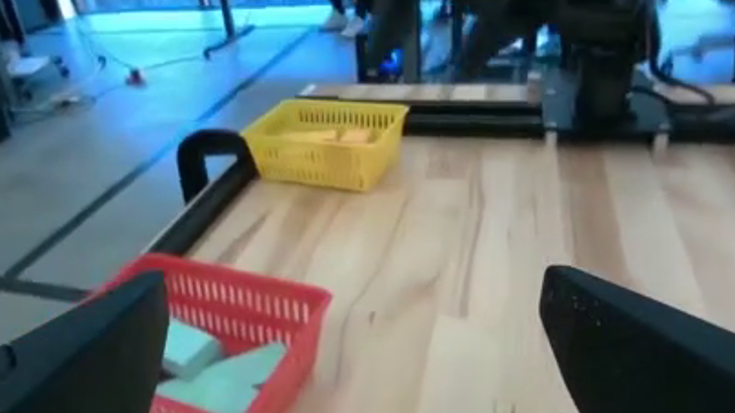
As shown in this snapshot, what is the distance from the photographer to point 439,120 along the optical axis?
71.6cm

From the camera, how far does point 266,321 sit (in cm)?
39.2

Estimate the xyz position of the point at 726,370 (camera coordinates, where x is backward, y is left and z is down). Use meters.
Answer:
(-0.071, -0.040, 0.018)

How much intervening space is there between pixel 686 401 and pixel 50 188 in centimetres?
283.2

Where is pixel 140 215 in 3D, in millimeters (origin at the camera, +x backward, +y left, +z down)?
(-2240, 894, 36)

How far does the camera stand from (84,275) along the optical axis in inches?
74.56

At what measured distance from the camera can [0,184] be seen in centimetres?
257.0

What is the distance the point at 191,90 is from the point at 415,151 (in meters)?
3.12

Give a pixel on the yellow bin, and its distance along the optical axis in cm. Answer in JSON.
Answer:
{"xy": [322, 170], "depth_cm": 60.1}

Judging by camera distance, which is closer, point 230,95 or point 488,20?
point 488,20

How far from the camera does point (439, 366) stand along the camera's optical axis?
1.279 ft

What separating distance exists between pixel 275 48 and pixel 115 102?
126.0 centimetres

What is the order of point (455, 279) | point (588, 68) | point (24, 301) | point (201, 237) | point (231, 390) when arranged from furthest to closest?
point (24, 301) > point (588, 68) > point (201, 237) > point (455, 279) > point (231, 390)

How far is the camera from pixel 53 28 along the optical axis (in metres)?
4.65

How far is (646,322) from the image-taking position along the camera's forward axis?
0.279ft

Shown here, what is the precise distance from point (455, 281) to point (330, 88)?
0.51m

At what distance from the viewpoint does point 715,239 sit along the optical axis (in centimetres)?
50.3

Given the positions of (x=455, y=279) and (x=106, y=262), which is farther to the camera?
(x=106, y=262)
